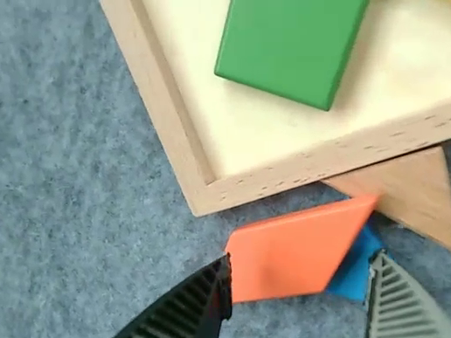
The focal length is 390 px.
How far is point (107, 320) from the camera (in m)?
0.170
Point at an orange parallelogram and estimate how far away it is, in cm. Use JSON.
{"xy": [298, 249], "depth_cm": 11.9}
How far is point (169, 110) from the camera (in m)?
0.124
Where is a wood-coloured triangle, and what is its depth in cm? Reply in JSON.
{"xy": [412, 188], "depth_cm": 11.2}
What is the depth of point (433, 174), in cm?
10.9
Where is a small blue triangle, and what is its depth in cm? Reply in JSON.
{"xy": [357, 272], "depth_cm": 12.4}
